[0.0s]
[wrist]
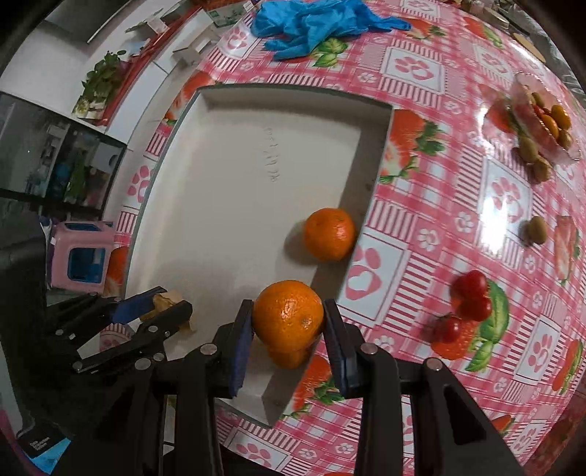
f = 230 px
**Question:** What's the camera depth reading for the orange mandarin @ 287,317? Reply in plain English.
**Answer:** 10.1 centimeters, roughly.

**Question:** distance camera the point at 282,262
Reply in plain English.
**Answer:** The depth is 18.7 centimeters.

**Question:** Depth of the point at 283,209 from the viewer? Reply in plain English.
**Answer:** Roughly 18.9 centimeters.

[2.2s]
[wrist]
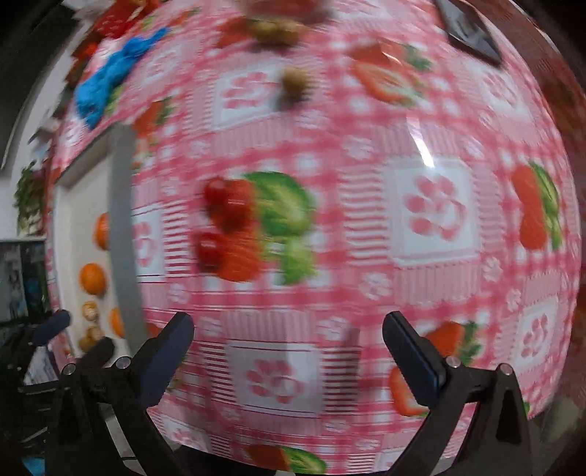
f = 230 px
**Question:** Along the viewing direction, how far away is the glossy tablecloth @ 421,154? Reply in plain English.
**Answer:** The glossy tablecloth @ 421,154 sits about 12.7 centimeters away.

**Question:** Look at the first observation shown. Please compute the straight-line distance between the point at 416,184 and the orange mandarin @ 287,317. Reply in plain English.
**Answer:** I'd say 15.2 centimeters.

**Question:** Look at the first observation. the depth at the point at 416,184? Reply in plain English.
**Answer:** Approximately 16.3 centimeters.

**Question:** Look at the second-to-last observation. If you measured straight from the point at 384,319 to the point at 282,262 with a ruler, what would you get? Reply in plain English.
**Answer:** Around 9.7 centimeters.

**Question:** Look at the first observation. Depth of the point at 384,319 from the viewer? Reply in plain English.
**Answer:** Estimated at 16.4 centimeters.

